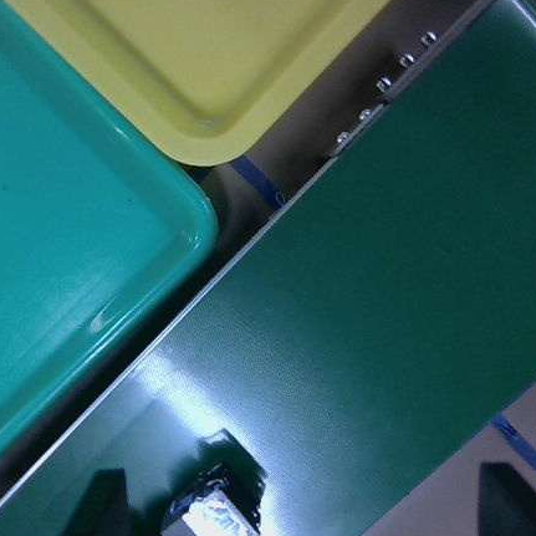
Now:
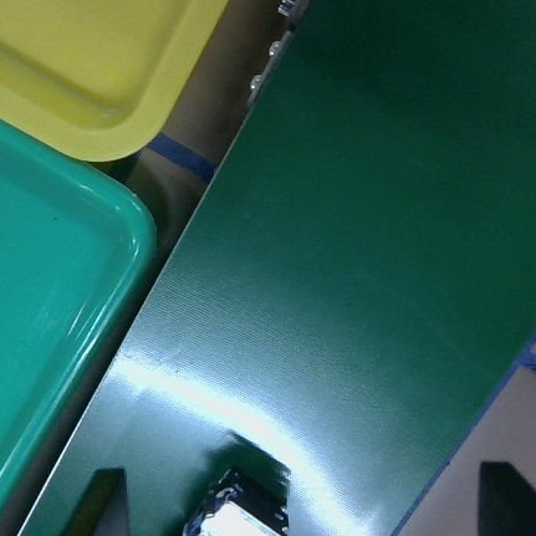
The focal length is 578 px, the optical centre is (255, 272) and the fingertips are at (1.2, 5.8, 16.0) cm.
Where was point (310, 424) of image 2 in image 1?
[291, 446]
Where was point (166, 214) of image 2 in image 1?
[226, 218]
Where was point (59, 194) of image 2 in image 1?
[137, 179]
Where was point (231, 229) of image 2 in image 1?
[277, 266]
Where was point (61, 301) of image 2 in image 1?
[114, 271]
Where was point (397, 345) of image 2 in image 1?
[386, 392]
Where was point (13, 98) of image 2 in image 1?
[125, 90]
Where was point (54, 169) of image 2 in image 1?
[141, 157]
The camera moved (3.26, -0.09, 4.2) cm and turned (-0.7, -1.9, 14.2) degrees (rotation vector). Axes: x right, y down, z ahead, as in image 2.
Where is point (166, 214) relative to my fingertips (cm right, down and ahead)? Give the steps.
Same point in image 1: (226, 218)
Lens distortion: small
Corrected for the turn = (226, 218) rotated by (0.7, 1.9, -14.2) degrees = (232, 217)
Disparity in x = 232 - 166 = 66 px
Pixels from centre = 232 - 255 = -23 px
Depth = (focal length * move right - pixels from centre * move ahead) / disparity = (578 * 3.26 - (-23) * 4.2) / 66 = (1884.28 - (-96.6)) / 66 = 1980.88 / 66 = 30.0 cm
Right of the camera = (x - centre x) * depth / focal length = (166 - 255) * 30.0 / 578 = -4.6 cm
Down from the camera = (y - centre y) * depth / focal length = (214 - 272) * 30.0 / 578 = -3.0 cm
Offset = (right, down, depth) - fingertips = (-4.6, -3.0, 30.0) - (1.2, 5.8, 16.0) = (-5.8, -8.8, 14.0) cm
Between the fingers? no
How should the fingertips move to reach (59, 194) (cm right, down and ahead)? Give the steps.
Same point in image 1: (137, 179)
Lens distortion: small
Corrected for the turn = (137, 179) rotated by (0.7, 1.9, -14.2) degrees = (137, 202)
Disparity in x = 137 - 59 = 78 px
Pixels from centre = 137 - 255 = -118 px
Depth = (focal length * move right - pixels from centre * move ahead) / disparity = (578 * 3.26 - (-118) * 4.2) / 78 = (1884.28 - (-495.6)) / 78 = 2379.88 / 78 = 30.5 cm
Right of the camera = (x - centre x) * depth / focal length = (59 - 255) * 30.5 / 578 = -10.3 cm
Down from the camera = (y - centre y) * depth / focal length = (194 - 272) * 30.5 / 578 = -4.1 cm
Offset = (right, down, depth) - fingertips = (-10.3, -4.1, 30.5) - (1.2, 5.8, 16.0) = (-11.5, -9.9, 14.5) cm
Between the fingers? no
